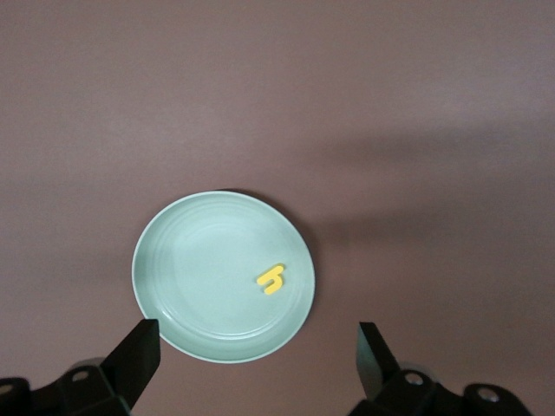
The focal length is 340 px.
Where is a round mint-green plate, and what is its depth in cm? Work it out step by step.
Location: (218, 250)
Edge pixels: (167, 207), (280, 347)
Size in the image = √((280 - 167)² + (347 - 207)²) = 180 px
True size ≈ 19.8 cm
Depth = focal length · true size / size in the image = 340 · 19.8 / 180 = 37.4 cm
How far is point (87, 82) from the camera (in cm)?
35.3
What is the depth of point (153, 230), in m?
0.361
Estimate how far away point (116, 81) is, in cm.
35.1
